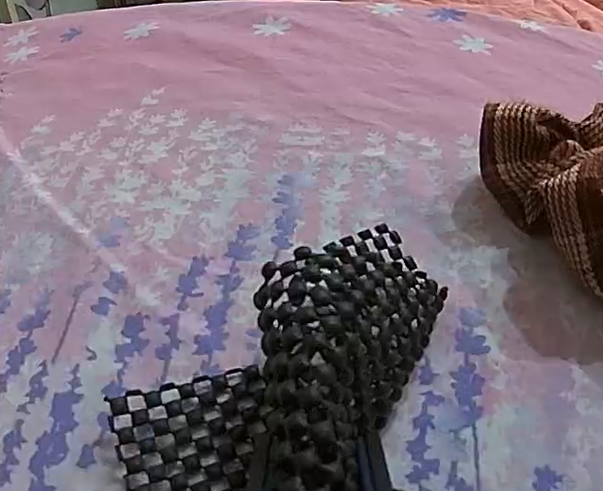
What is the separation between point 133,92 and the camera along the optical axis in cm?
25.9

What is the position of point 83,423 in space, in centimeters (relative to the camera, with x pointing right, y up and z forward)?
(-5.6, -4.4, 13.6)

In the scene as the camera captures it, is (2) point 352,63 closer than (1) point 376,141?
No

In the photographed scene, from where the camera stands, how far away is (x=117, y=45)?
0.301m

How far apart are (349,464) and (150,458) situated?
0.051m

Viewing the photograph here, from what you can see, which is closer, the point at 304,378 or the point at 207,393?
the point at 304,378

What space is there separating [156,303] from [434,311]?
0.079 metres

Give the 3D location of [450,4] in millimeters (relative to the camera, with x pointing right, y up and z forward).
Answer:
(284, 479, 1036)

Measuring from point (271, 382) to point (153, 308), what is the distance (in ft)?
0.201

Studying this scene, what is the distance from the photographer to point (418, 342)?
0.144m

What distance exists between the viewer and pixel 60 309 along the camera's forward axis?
16.4cm

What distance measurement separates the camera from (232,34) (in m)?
0.300

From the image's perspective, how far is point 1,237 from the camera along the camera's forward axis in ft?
0.619

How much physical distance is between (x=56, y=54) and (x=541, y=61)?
26.8cm

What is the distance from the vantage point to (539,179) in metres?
0.166

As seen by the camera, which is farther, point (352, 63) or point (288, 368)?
point (352, 63)

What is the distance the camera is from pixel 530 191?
0.170 m
